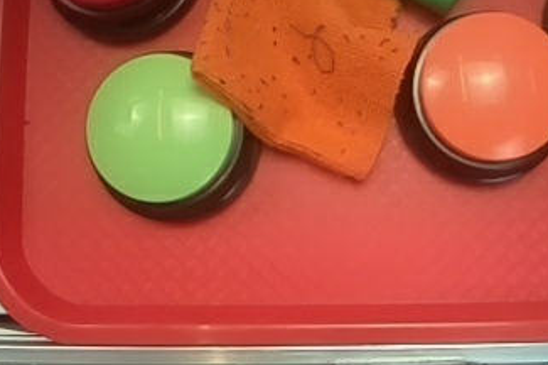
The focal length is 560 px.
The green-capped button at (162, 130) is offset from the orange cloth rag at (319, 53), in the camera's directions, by 7.1 centimetres left, 3.8 centimetres down and 1.0 centimetres back.
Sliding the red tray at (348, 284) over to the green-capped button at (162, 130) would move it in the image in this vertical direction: up.
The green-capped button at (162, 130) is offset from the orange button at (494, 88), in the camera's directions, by 15.2 centimetres left, 2.0 centimetres down and 0.4 centimetres back.
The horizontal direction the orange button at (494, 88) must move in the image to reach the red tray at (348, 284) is left.
